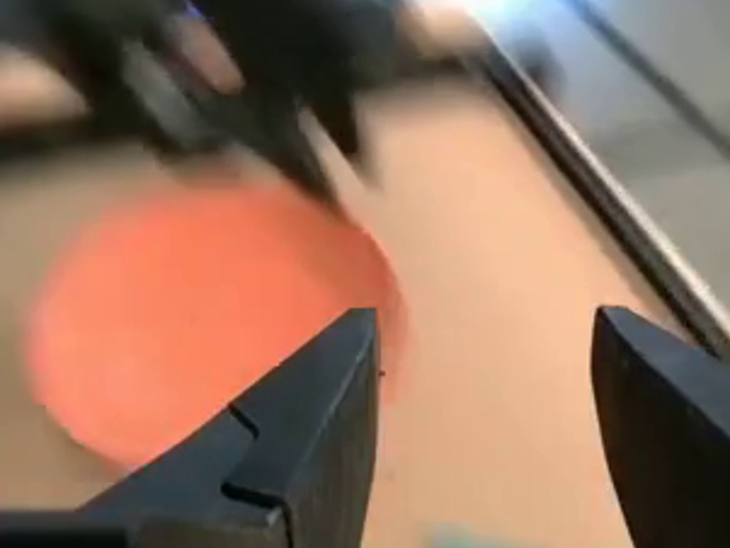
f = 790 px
Measured from the camera, is the spot at (x=207, y=18) farther than the spot at (x=600, y=20)?
(A) No
(B) Yes
(A) No

Next, the distance between the spot at (x=207, y=18) and the spot at (x=316, y=311).
(A) 44.6 centimeters
(B) 24.8 centimeters
(C) 13.8 centimeters
(B) 24.8 centimeters

How far is the spot at (x=173, y=318) from where the picture was taken?
(A) 117.9 centimeters
(B) 59.9 centimeters
(B) 59.9 centimeters

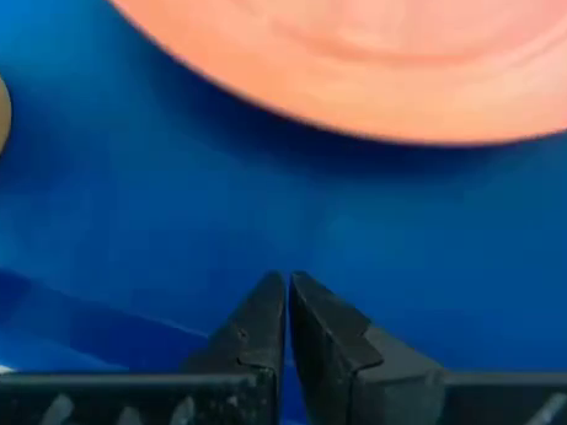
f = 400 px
Next, the distance between the spot at (x=193, y=323) and the spot at (x=364, y=225).
(A) 6.9 centimeters
(B) 4.7 centimeters
(C) 3.2 centimeters
(A) 6.9 centimeters

How far is the spot at (x=488, y=218) from where the picture was taken?
(A) 10.3 centimeters
(B) 7.2 centimeters
(C) 14.8 centimeters
(D) 5.0 centimeters
(C) 14.8 centimeters

